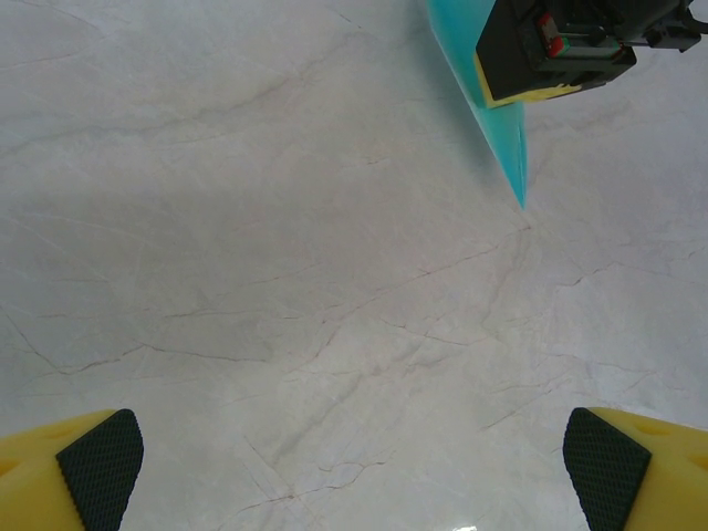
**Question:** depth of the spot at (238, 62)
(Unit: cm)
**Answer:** about 27.1 cm

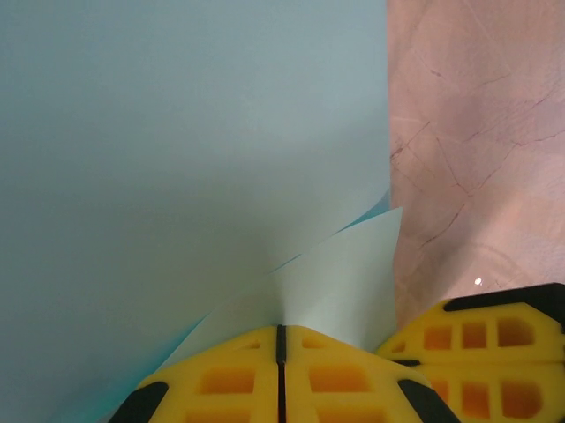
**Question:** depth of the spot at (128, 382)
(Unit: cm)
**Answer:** about 7.1 cm

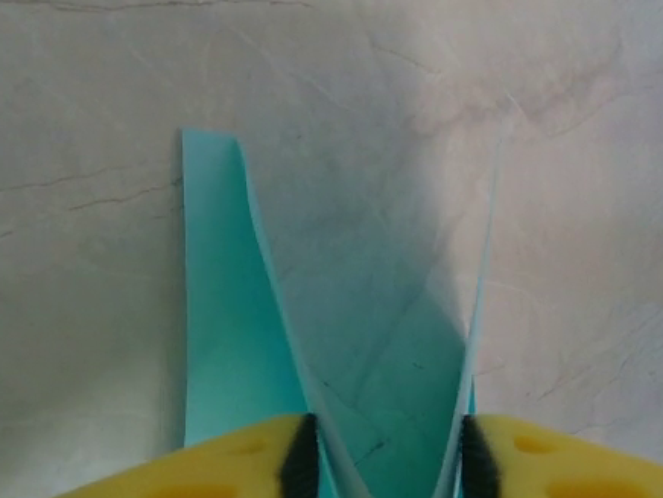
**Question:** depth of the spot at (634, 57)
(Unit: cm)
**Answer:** about 25.9 cm

